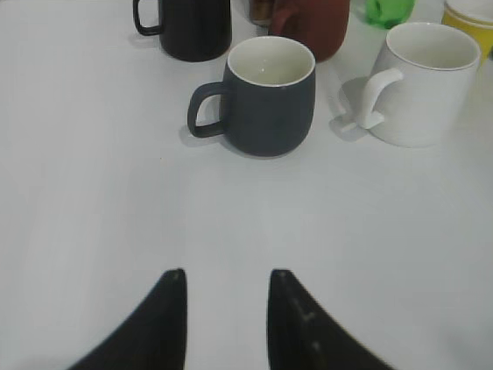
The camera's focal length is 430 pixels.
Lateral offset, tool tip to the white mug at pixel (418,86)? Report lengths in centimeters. Right: 16.8 cm
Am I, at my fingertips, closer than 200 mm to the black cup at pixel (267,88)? No
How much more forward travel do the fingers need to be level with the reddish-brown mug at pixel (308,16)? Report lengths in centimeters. Around 40.6 cm
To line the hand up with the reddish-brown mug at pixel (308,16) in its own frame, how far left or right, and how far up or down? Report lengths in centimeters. Right: 9.5 cm, then up: 7.5 cm
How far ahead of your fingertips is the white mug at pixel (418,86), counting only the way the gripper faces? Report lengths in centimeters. Around 27.7 cm
